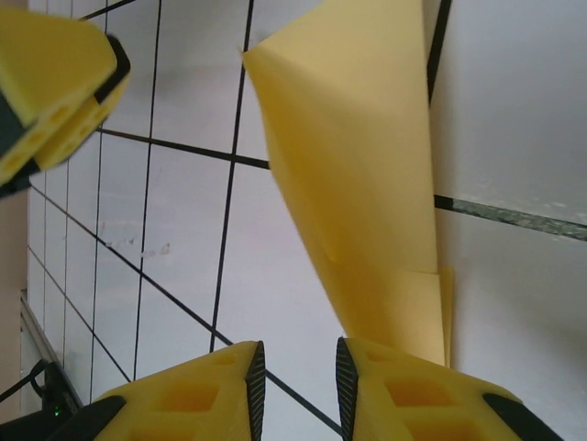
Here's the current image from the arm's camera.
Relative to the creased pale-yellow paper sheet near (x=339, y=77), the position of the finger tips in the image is lower.
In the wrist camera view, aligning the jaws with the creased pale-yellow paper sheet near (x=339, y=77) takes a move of 2 centimeters to the right and 6 centimeters up.
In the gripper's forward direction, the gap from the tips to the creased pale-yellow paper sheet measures 8 centimeters.
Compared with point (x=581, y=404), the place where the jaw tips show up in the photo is higher.
